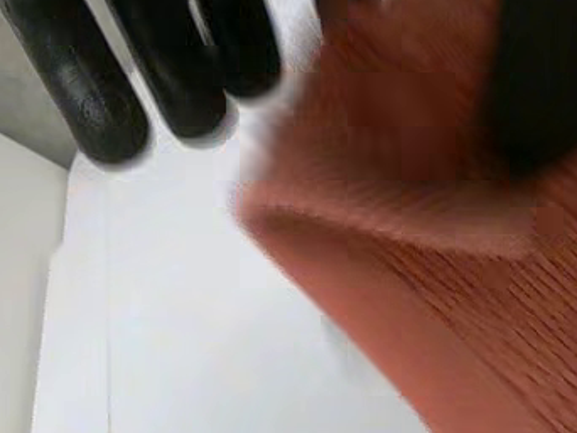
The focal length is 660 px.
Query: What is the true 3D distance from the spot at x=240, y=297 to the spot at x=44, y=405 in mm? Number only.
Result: 165
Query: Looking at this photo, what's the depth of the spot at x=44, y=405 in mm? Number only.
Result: 356
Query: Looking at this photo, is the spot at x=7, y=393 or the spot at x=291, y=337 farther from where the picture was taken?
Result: spot at x=7, y=393
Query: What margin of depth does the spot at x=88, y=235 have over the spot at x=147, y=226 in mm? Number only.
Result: 83
